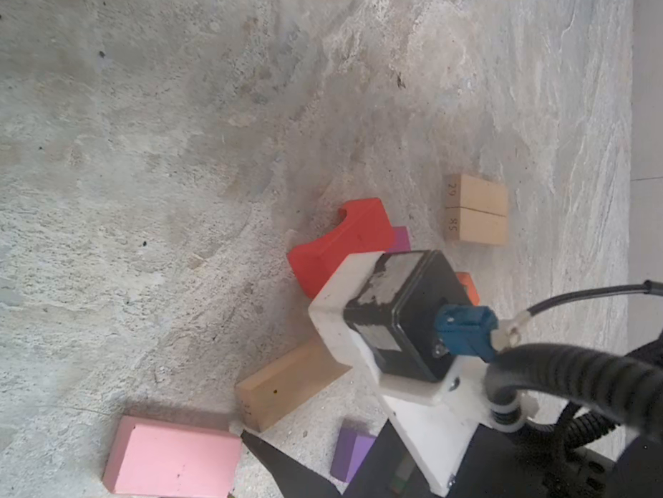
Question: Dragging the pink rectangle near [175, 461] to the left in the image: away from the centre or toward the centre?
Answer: away from the centre

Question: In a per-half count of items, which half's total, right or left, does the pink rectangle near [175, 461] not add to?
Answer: right

